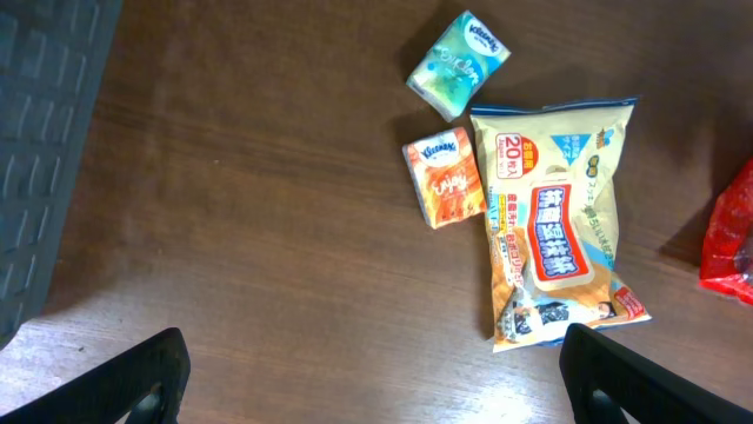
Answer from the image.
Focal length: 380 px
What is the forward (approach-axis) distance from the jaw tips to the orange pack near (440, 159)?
Roughly 22.8 centimeters ahead of the tips.
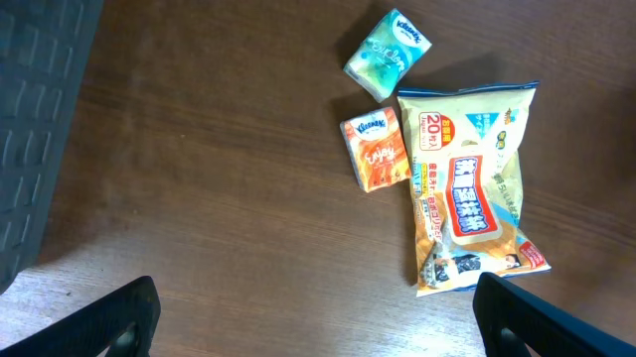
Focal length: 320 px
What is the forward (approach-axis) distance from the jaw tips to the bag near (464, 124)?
Roughly 24.0 centimeters ahead of the tips.
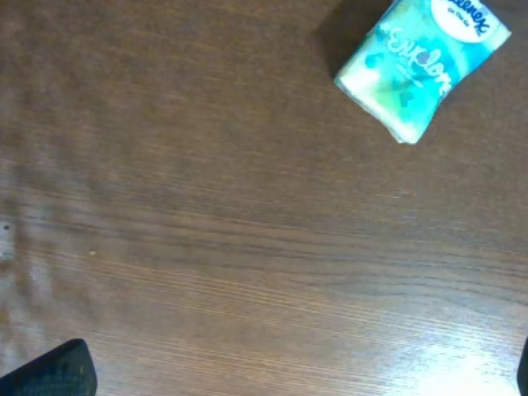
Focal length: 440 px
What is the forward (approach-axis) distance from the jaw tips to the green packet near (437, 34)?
Roughly 15.4 centimeters ahead of the tips.
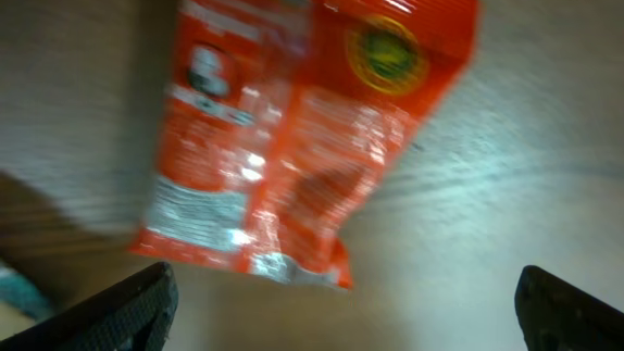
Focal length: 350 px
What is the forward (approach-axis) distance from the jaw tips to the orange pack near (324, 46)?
Roughly 4.6 centimeters ahead of the tips.
